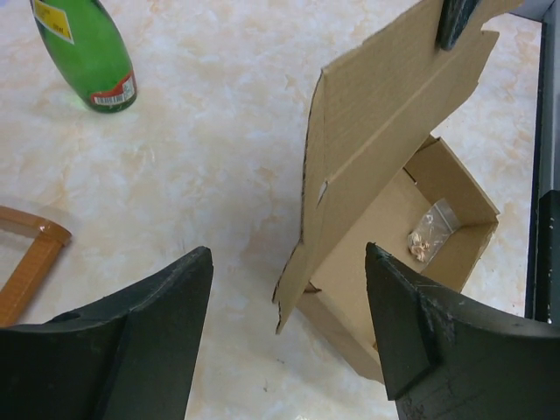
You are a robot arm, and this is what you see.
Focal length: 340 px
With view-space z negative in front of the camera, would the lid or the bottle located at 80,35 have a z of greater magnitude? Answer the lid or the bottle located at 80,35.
the bottle

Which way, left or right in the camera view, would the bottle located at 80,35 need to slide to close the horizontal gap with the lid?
right

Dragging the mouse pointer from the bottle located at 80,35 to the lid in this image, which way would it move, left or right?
right

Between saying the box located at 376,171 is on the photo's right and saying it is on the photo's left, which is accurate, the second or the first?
the first

